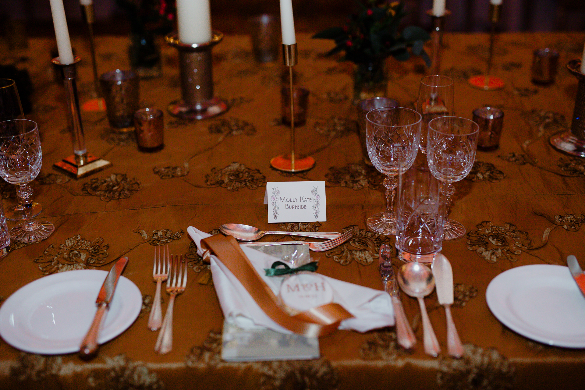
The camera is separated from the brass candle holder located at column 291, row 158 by 131 centimeters.
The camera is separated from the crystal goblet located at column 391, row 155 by 112 centimeters.
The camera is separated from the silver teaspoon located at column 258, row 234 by 110 centimeters.
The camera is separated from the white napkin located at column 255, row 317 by 93 centimeters.
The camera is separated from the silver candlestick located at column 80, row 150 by 131 centimeters.
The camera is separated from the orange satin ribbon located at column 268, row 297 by 95 centimeters.
